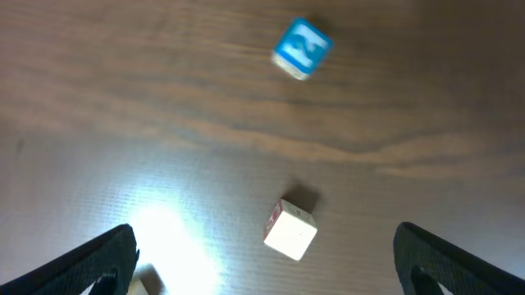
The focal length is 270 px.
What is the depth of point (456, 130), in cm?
21.9
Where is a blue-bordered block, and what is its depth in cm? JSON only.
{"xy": [303, 47], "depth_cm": 18.2}
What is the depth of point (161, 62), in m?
0.214
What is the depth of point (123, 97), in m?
0.217
